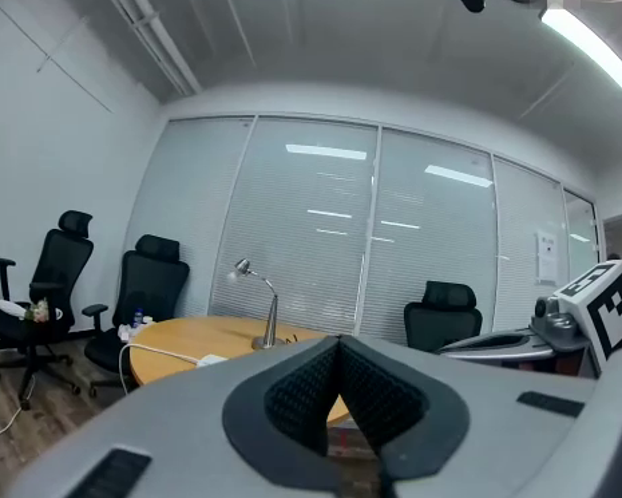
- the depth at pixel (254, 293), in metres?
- That's 1.416 metres.
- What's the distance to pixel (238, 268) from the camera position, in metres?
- The camera is 0.865 metres from pixel (238, 268).
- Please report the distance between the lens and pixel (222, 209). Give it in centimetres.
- It's about 153.7 centimetres away.
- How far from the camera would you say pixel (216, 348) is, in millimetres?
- The camera is 753 millimetres from pixel (216, 348).
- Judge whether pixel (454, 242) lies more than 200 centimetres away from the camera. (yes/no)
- No.
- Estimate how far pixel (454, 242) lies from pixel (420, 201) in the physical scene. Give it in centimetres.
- I get 41.0 centimetres.
